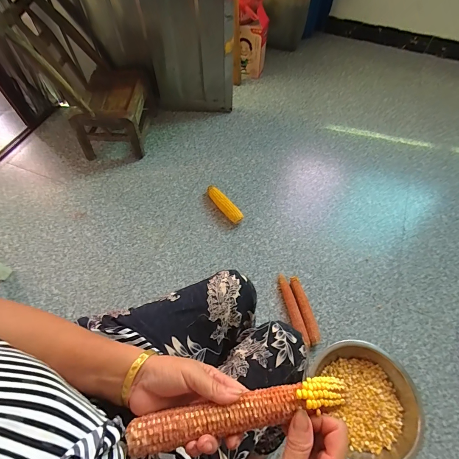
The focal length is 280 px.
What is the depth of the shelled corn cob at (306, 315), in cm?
88.2
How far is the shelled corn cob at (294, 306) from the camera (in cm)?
88.5
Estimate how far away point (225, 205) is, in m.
1.055
